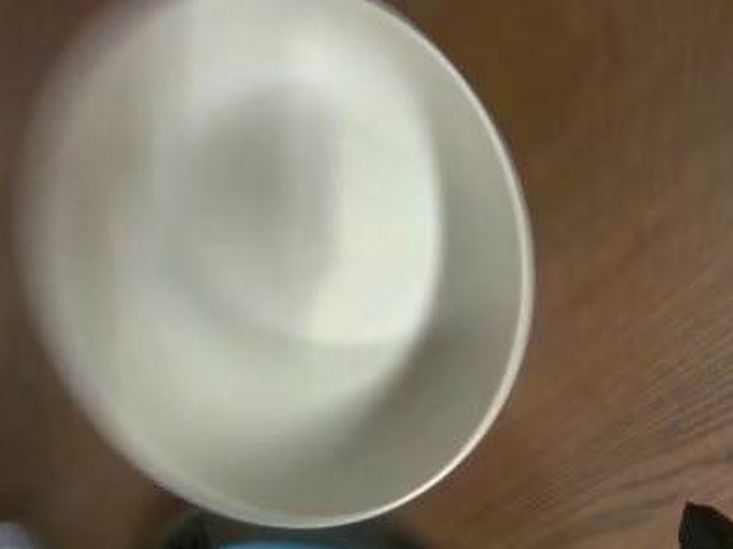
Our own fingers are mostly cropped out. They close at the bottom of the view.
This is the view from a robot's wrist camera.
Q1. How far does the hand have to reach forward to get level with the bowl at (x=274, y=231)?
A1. Only counting the approach direction, the bowl at (x=274, y=231) is forward of the fingertip plane by 7.9 in.

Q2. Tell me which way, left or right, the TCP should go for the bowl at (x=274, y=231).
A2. To line up with the bowl at (x=274, y=231), the gripper must shift left.

